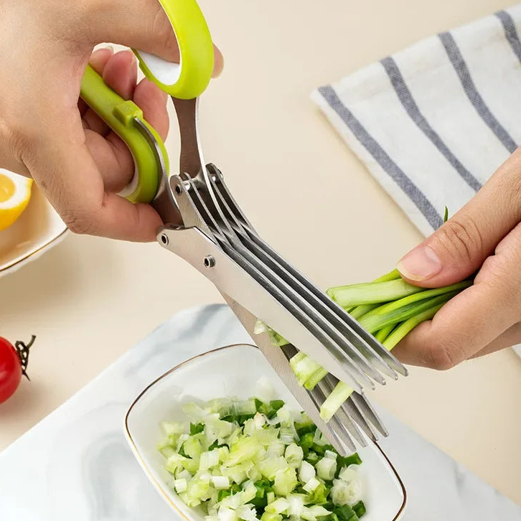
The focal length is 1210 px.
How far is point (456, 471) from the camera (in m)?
0.533
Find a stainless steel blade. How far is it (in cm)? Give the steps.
Location: (248, 293)
Edge pixels: (162, 229), (360, 387)
Size in the image = sqrt((360 - 162)^2 + (387 - 229)^2) = 253 px
Real size ≈ 9.0 cm
Distance = focal length * real size / size in the image = 1210 * 9.0 / 253 = 43.0 cm
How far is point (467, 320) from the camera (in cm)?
42.9
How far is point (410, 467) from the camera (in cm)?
53.4
